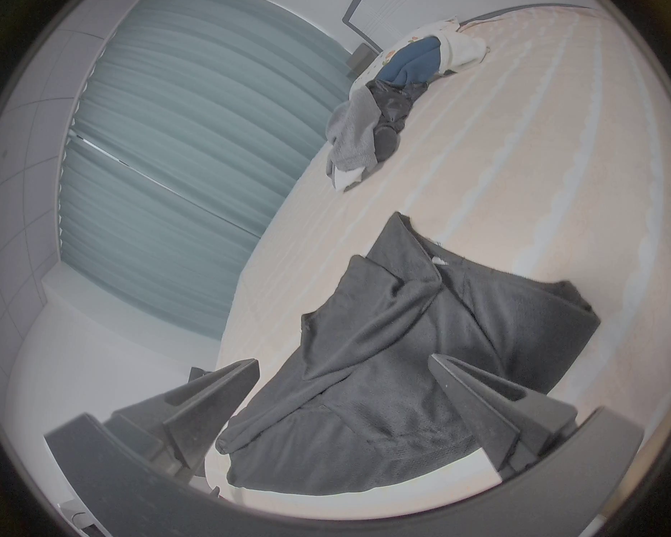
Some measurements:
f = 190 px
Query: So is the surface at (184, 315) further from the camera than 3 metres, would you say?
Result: No.
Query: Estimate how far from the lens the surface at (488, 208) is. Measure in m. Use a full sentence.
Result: The camera sees the surface at (488, 208) at a depth of 0.130 metres.
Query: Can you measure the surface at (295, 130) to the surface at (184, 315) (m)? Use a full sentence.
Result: The segment joining the surface at (295, 130) and the surface at (184, 315) has a length of 2.283 metres.
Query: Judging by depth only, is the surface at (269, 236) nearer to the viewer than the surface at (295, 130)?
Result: Yes.
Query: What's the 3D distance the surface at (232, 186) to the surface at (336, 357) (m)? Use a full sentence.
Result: The 3D distance between the surface at (232, 186) and the surface at (336, 357) comes to 1.590 metres.
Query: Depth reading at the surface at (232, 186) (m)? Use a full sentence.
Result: Relative to the camera, the surface at (232, 186) sits at a depth of 1.308 metres.
